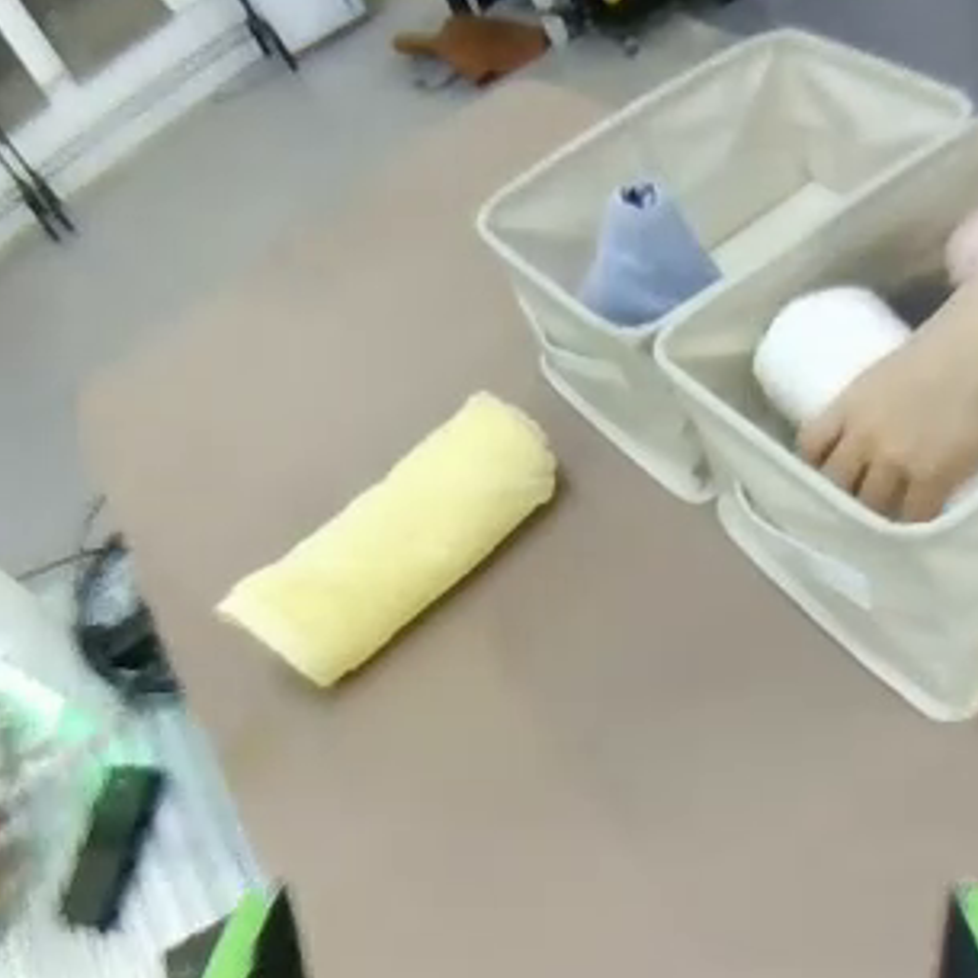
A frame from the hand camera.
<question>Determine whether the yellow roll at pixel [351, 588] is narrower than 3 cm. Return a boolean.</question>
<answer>false</answer>
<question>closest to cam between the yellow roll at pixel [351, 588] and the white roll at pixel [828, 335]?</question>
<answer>white roll</answer>
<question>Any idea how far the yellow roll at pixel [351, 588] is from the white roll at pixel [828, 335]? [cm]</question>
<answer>32.2</answer>
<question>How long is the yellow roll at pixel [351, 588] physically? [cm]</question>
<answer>21.5</answer>
